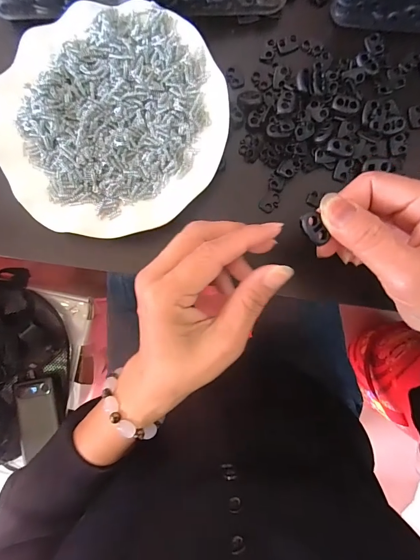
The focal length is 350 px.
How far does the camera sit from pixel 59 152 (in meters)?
0.27

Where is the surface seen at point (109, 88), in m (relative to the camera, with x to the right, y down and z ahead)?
(-0.080, -0.151, 0.268)

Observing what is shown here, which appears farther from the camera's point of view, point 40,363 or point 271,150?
point 40,363

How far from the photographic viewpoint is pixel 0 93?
26.4 cm

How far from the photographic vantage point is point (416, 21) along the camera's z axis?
27.7 centimetres

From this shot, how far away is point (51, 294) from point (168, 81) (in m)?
0.43

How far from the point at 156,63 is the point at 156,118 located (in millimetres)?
42

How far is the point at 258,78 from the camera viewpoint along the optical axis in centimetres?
29.0

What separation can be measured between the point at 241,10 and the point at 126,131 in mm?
136

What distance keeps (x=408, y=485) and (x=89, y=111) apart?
19.54 inches

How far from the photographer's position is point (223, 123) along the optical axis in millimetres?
272

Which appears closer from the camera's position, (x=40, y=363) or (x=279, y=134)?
(x=279, y=134)

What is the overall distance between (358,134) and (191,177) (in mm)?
139

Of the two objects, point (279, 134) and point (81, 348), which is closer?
point (279, 134)

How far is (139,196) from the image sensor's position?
27.1cm

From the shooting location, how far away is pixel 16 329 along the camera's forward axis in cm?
54.9

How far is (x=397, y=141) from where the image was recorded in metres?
0.29

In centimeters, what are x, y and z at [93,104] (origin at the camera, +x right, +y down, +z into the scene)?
(-9.3, -14.0, 26.9)

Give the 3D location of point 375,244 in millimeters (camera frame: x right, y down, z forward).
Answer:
(88, -19, 191)

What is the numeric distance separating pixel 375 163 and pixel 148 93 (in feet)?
0.61

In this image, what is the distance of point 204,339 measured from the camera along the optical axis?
0.21m
